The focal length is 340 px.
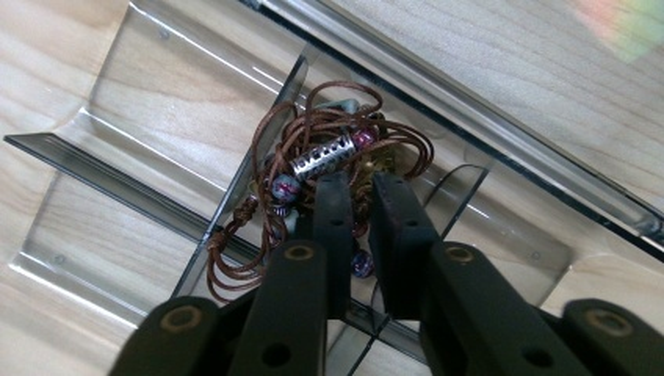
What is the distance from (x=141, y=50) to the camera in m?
0.112

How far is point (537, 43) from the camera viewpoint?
0.113 m

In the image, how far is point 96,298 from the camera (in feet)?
0.423

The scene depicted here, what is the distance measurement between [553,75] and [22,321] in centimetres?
21.5

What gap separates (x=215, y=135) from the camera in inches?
4.63

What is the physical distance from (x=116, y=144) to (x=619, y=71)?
0.571ft

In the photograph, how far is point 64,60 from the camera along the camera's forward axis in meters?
0.113

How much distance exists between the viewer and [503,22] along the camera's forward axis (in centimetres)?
11.1

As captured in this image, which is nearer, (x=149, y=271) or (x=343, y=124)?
(x=343, y=124)

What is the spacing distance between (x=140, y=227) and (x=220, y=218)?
0.032 meters

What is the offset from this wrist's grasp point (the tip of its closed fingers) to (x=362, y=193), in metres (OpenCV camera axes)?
(0.000, -0.005, -0.015)

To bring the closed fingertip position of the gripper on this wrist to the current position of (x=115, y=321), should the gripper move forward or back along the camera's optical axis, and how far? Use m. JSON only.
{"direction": "forward", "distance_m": 0.019}

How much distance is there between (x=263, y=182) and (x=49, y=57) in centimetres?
8.8

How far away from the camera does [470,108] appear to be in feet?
0.381

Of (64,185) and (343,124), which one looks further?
(64,185)

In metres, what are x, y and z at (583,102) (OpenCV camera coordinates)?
(0.087, -0.029, 0.116)

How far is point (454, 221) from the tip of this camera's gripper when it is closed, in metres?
0.038

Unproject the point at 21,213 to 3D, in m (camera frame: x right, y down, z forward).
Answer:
(-0.112, 0.009, 0.122)

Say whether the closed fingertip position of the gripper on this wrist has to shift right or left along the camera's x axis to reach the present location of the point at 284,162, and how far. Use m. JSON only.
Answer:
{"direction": "left", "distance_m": 0.022}

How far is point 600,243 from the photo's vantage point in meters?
0.126

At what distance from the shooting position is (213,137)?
0.118 metres

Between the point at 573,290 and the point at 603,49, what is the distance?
0.087 m

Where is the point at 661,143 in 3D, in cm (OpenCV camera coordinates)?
(11.6, -1.6, 11.9)

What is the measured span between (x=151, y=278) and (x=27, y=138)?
0.210 feet
